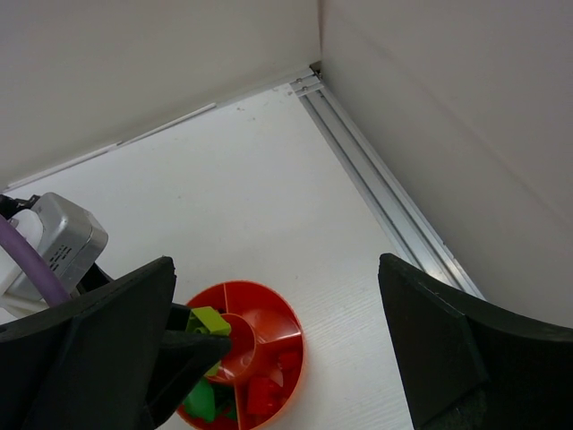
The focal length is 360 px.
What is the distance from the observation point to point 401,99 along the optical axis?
0.50m

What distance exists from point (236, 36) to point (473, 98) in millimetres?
431

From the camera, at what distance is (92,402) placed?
0.286 feet

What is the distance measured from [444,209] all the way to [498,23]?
24.4cm

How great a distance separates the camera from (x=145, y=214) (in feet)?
1.88

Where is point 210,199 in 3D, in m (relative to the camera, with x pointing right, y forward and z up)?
(-0.125, 0.571, 0.030)

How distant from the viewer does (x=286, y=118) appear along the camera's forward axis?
64.2 centimetres

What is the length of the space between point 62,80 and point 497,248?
680 millimetres

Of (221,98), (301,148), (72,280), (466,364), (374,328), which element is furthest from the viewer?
(221,98)

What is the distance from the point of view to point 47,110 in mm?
590

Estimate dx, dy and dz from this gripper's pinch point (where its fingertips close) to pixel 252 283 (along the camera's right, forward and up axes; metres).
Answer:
(-0.034, 0.237, -0.052)

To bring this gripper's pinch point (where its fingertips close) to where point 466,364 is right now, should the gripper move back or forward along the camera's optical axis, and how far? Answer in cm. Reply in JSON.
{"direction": "back", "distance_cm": 7.3}

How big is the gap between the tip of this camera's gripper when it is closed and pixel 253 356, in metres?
0.21

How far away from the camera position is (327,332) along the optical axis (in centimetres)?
44.0

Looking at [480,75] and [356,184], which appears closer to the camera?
[480,75]

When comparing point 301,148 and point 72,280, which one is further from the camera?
point 301,148

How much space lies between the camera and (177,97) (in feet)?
2.20

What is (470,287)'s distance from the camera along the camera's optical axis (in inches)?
18.11

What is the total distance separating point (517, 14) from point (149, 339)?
35.2 centimetres

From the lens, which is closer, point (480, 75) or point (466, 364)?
point (466, 364)

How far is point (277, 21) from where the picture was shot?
0.63 m

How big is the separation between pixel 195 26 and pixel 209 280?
0.42m

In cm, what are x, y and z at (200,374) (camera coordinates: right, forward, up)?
(-6.4, 25.6, -11.4)

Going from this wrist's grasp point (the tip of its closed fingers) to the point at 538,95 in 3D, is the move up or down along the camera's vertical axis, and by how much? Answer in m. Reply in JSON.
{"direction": "up", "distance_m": 0.122}

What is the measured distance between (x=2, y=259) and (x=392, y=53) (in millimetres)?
483

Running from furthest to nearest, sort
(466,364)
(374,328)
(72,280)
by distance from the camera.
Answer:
(374,328)
(72,280)
(466,364)

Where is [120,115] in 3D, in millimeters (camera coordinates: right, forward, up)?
(-311, 650, 190)
